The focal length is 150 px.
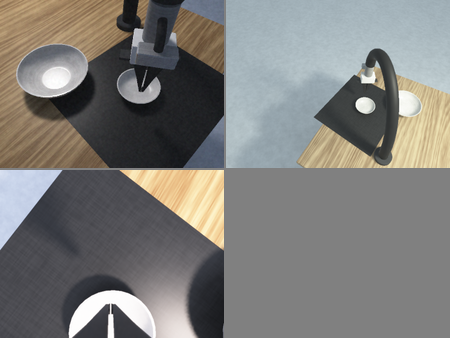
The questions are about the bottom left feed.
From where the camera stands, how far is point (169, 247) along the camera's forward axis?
234 millimetres

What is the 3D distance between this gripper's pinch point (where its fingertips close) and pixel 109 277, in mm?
79

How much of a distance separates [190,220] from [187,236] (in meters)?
0.025

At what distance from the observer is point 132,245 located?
233mm

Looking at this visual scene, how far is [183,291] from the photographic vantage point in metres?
0.234

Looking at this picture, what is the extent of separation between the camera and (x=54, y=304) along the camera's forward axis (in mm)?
231

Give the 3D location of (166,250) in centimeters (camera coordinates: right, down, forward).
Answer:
(8.5, -0.6, 23.4)

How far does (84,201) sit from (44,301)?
0.165 metres

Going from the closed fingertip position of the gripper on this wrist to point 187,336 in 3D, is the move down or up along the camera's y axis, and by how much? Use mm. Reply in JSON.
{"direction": "down", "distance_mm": 75}

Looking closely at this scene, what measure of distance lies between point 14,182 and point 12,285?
1232 millimetres

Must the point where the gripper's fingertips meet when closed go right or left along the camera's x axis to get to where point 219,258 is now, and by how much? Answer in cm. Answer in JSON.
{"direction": "right", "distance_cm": 17.0}

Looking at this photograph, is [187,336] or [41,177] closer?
[187,336]

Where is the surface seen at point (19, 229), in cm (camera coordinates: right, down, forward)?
(-14.2, -3.8, 23.1)

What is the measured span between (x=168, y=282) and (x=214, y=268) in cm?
7.5

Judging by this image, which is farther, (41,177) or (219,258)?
(41,177)

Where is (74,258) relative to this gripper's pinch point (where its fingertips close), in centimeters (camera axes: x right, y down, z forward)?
(-5.7, -4.7, 7.7)

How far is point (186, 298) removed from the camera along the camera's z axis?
234mm

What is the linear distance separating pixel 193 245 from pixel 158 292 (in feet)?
0.303

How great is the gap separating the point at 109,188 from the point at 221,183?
0.178 m

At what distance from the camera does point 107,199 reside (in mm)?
233

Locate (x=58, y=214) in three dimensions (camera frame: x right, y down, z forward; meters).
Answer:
(-0.083, -0.061, 0.232)

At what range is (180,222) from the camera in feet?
0.770

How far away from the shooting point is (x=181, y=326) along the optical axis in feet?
0.767

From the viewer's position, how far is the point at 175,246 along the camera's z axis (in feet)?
0.769
